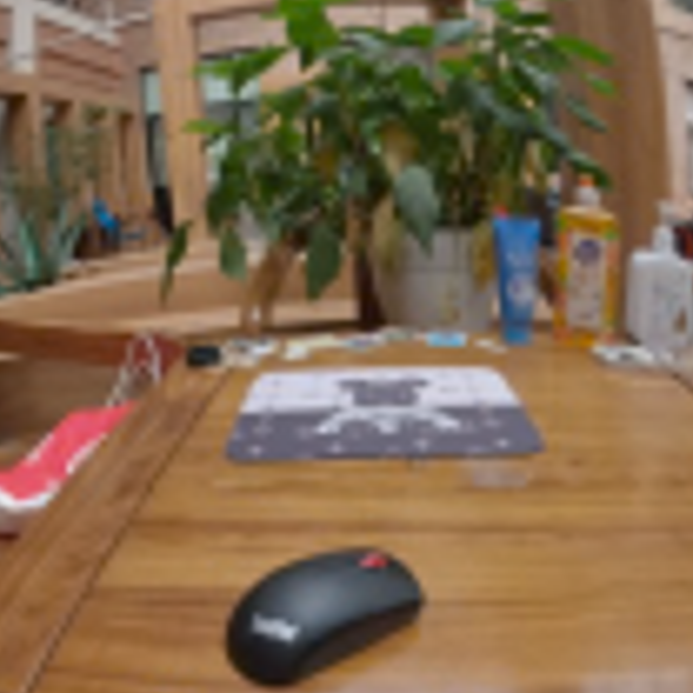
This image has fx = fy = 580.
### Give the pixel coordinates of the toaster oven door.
This photo doesn't show any toaster oven door.

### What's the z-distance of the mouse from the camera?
237 mm.

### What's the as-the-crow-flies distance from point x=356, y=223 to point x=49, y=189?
5690 mm.

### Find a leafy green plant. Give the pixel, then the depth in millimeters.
x=383, y=109, 1081 mm

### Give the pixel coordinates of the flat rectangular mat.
x=376, y=416

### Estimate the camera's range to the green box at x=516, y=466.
This photo doesn't show any green box.

